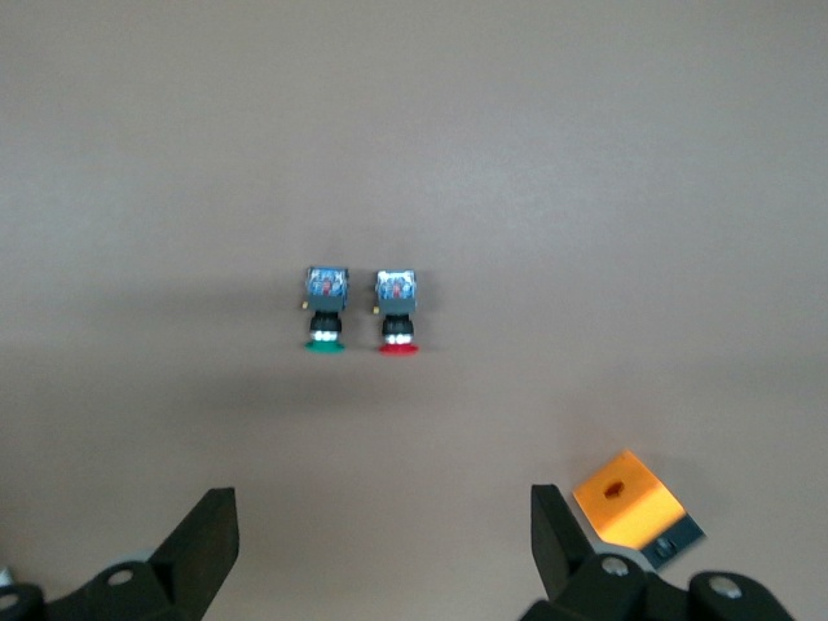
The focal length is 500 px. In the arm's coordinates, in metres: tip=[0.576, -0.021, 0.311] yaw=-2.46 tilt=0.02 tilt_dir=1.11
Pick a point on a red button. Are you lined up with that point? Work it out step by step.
Red button: pixel (397, 308)
Spot straight below the gripper: (409, 337)
Error right in the image ≈ -0.010 m
Error up in the image ≈ 0.027 m
Image right, in the arm's axes = (cos(yaw), sin(yaw)) = (cos(-2.46), sin(-2.46)) = (-0.777, -0.630)
Image up, in the arm's axes = (-sin(yaw), cos(yaw)) = (0.630, -0.777)
Move = error right * image right + error up * image up = -0.010 * (-0.777, -0.630) + 0.027 * (0.630, -0.777) = (0.025, -0.015) m
New position = tip + move = (0.576, -0.021) + (0.025, -0.015) = (0.601, -0.036) m
Length of the move = sqrt(0.025^2 + (-0.015)^2) = 0.029 m
Lined up (within 0.02 m)? 0.029 >= 0.02, so no
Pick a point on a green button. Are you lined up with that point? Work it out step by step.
Green button: pixel (327, 308)
Spot straight below the gripper: (409, 337)
Error right in the image ≈ -0.073 m
Error up in the image ≈ 0.028 m
Image right, in the arm's axes = (cos(yaw), sin(yaw)) = (cos(-2.46), sin(-2.46)) = (-0.777, -0.630)
Image up, in the arm's axes = (-sin(yaw), cos(yaw)) = (0.630, -0.777)
Move = error right * image right + error up * image up = -0.073 * (-0.777, -0.630) + 0.028 * (0.630, -0.777) = (0.074, 0.024) m
New position = tip + move = (0.576, -0.021) + (0.074, 0.024) = (0.650, 0.003) m
Length of the move = sqrt(0.074^2 + 0.024^2) = 0.078 m
Lined up (within 0.02 m)? 0.078 >= 0.02, so no
